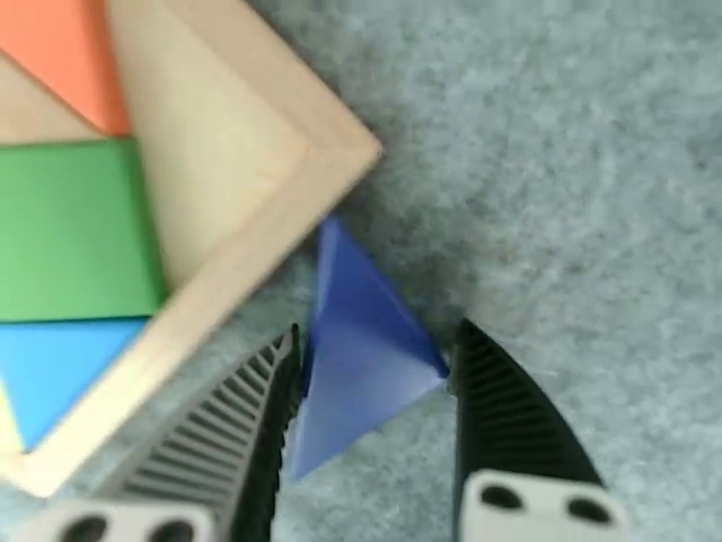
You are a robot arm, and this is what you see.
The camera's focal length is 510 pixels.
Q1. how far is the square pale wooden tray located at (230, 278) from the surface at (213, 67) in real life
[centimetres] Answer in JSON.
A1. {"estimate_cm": 4.2}

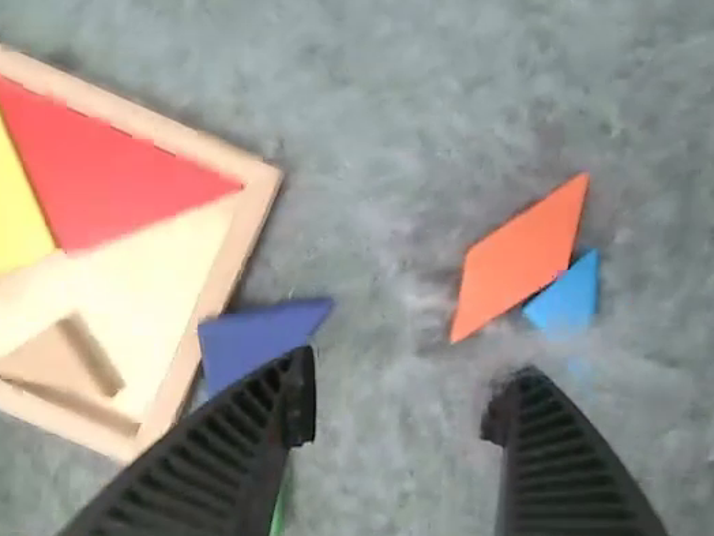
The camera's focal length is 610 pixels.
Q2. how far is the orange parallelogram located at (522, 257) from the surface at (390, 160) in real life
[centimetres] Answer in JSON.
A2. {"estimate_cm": 5.9}

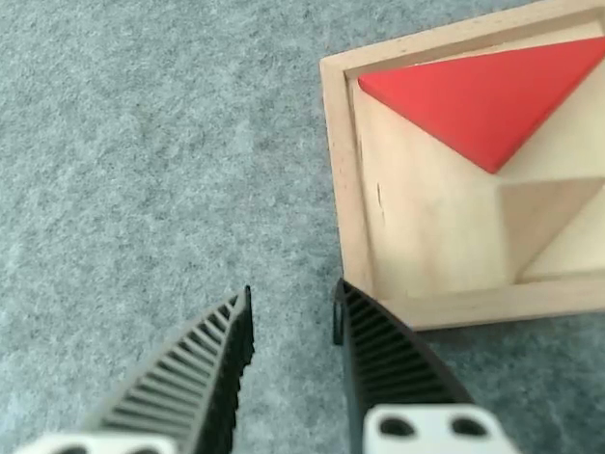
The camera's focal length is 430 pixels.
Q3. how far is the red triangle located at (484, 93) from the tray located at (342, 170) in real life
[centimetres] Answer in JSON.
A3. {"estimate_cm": 5.8}

